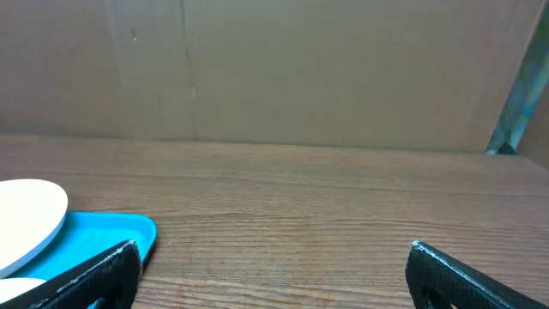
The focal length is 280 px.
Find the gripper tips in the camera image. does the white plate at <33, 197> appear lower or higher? higher
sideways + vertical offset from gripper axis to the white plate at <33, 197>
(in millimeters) left: 328, down: 140
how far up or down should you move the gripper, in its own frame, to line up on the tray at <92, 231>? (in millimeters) down: 168
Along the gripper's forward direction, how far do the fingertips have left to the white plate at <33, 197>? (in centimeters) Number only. 24.3
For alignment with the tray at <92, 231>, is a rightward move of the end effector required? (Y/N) N
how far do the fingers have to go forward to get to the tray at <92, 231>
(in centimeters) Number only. 20.8
